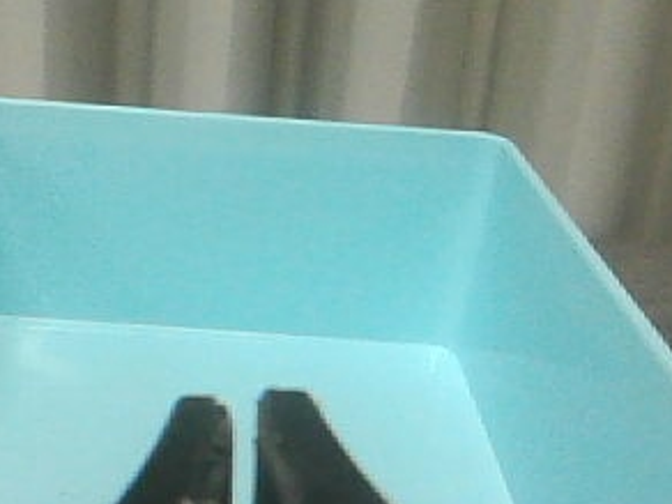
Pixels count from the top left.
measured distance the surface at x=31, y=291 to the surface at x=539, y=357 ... 22.6 cm.
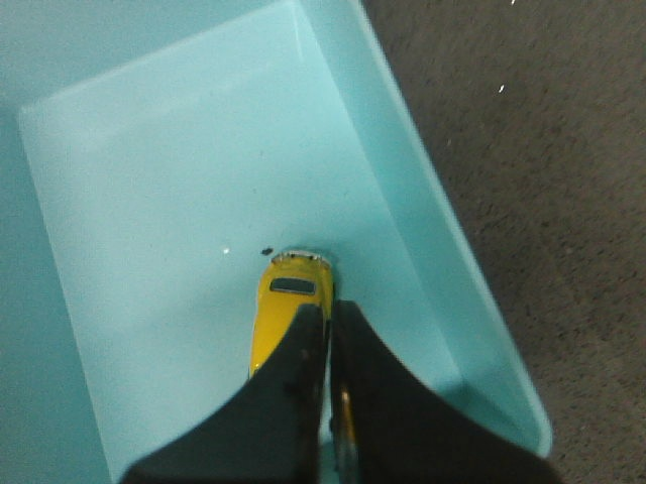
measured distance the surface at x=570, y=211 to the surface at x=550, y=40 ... 11.7 cm.
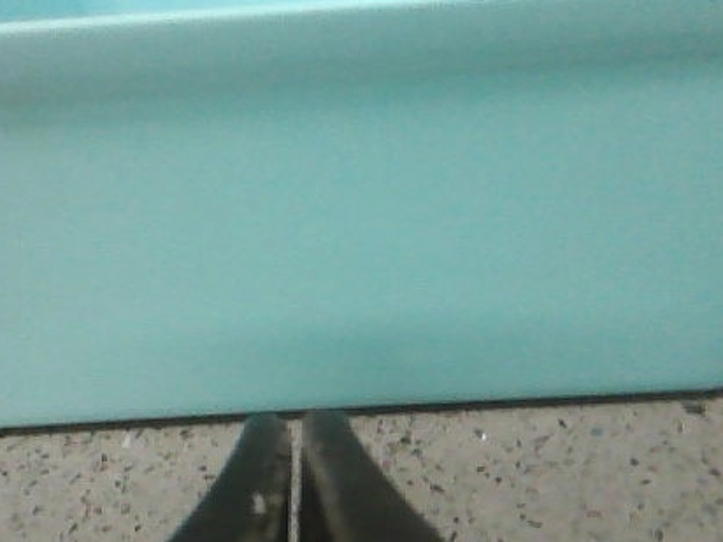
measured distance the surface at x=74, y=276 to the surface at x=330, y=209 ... 5.9 cm.
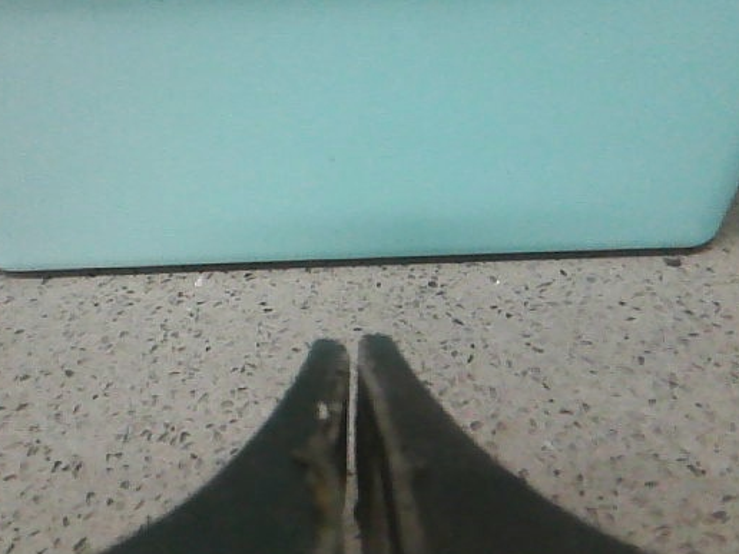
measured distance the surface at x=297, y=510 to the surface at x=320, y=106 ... 12.6 cm.
